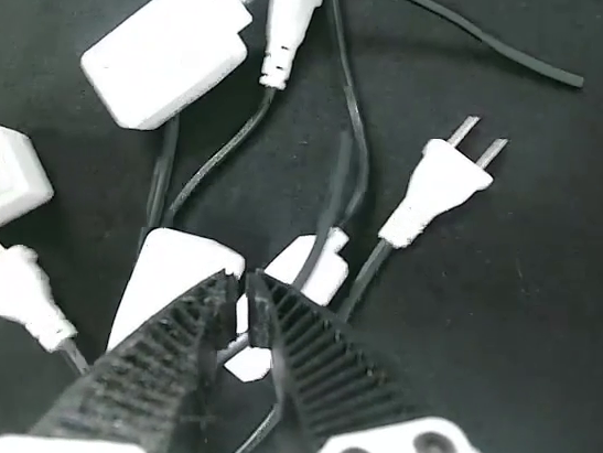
Please tell me the depth of the surface at x=496, y=254 as seen from the camera. Answer in inches.
Answer: 7.3 inches
Please tell me the depth of the surface at x=462, y=47 as seen from the camera. Answer in inches.
Answer: 7.4 inches
Please tell me the depth of the surface at x=557, y=139 as seen from the camera. Answer in inches.
Answer: 7.3 inches
